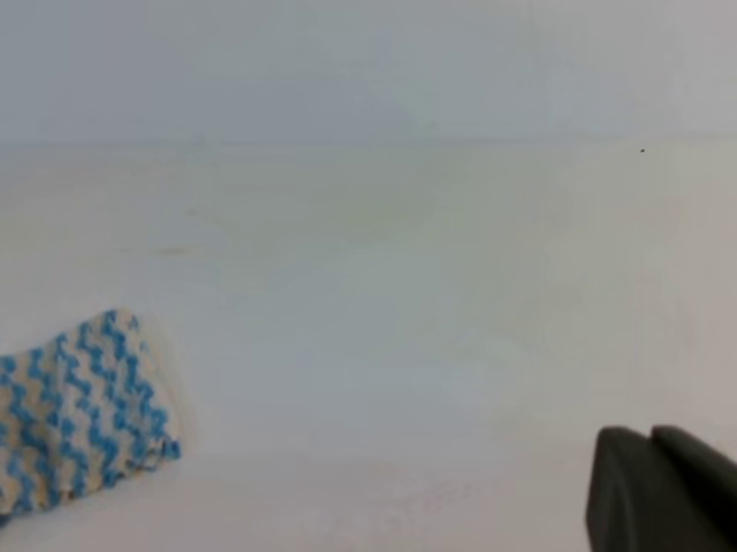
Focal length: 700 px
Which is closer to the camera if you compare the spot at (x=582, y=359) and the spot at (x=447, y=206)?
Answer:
Should be the spot at (x=582, y=359).
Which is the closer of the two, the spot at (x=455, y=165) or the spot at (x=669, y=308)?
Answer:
The nearer one is the spot at (x=669, y=308).
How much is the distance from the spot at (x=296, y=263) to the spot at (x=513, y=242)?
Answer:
Around 14.8 centimeters, point to point.
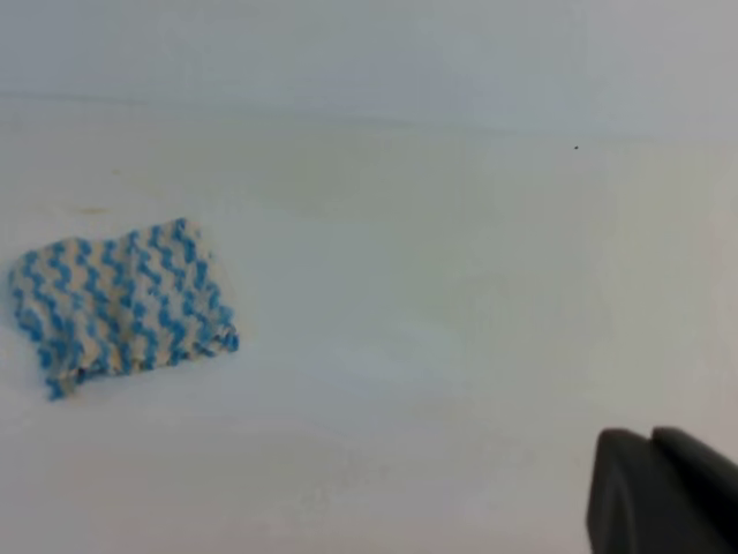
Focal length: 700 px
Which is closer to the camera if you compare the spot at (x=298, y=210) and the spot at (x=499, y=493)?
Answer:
Should be the spot at (x=499, y=493).
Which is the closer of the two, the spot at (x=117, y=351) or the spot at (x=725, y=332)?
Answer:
The nearer one is the spot at (x=117, y=351).
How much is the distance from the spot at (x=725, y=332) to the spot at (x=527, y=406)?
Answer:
Around 15.6 centimeters, point to point.
